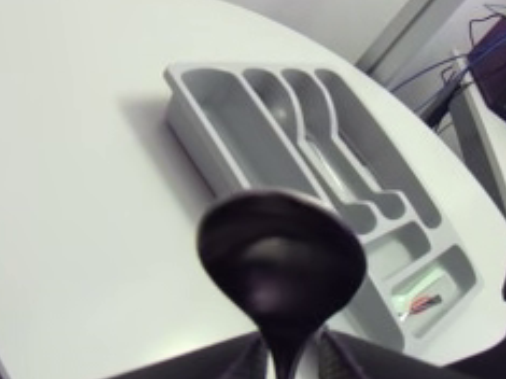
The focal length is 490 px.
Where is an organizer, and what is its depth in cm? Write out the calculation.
Pixel: (317, 149)
Endpoints: (211, 65), (454, 312)
Apparent span = sqrt((454 - 211)**2 + (312 - 65)**2) = 346 px
Physical span ~ 38.6 cm
Depth = focal length * physical span / apparent span = 490 * 38.6 / 346 = 54.7 cm
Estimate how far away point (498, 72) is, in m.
1.151
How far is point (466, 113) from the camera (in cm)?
118.3
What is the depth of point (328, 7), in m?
1.005
